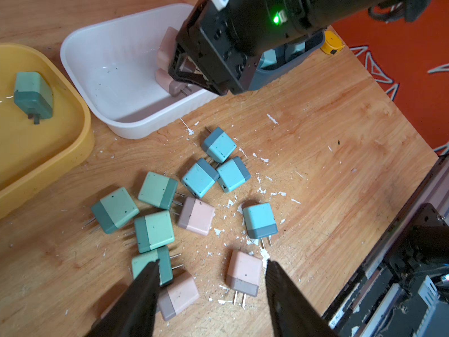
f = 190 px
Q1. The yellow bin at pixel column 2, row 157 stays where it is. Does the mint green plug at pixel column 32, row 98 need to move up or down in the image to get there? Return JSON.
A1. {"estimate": "down"}

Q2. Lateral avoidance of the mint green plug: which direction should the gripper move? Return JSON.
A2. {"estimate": "right"}

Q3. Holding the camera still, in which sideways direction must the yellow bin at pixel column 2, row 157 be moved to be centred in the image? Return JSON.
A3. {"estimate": "right"}

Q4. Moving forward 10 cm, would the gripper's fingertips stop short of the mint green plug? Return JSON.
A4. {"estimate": true}

